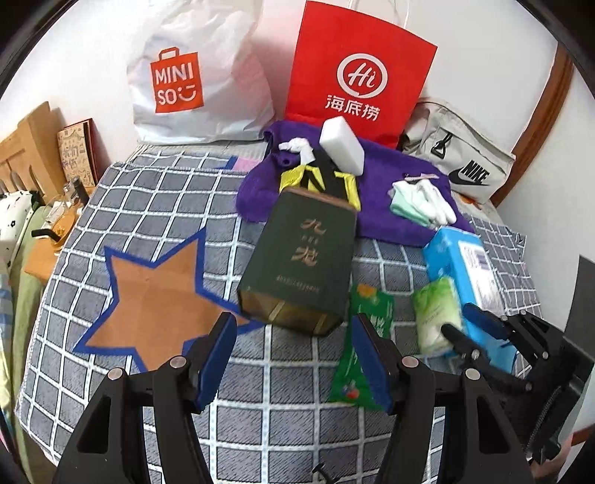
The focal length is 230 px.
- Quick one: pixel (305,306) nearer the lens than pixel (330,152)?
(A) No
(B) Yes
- (B)
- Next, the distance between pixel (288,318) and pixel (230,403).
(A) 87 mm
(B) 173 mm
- (A)
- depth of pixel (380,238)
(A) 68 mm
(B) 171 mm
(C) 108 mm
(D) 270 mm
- (D)
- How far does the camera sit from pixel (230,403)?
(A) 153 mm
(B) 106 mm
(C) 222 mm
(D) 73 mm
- (A)
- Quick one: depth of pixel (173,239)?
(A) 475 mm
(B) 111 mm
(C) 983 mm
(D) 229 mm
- (D)
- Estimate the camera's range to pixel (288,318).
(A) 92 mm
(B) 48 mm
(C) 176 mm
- (C)
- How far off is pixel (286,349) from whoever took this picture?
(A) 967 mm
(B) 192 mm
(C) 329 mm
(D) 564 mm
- (B)
